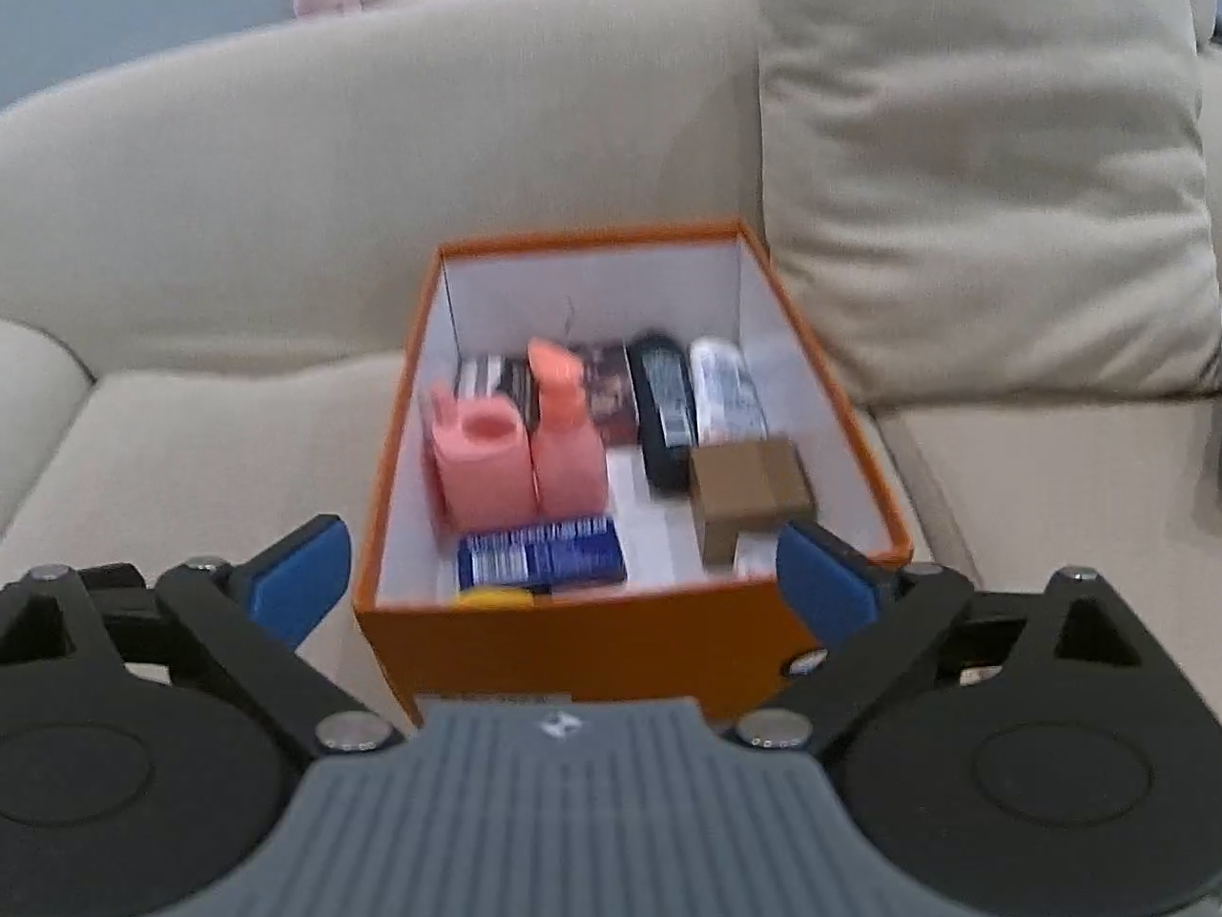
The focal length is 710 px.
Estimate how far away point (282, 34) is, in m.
0.532
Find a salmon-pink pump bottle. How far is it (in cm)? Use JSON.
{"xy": [565, 449], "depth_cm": 36.8}
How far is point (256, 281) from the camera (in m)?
0.564
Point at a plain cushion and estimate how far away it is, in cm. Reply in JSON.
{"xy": [988, 217], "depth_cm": 42.3}
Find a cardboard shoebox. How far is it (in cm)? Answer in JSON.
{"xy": [713, 635], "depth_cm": 24.1}
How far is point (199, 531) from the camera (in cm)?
41.4
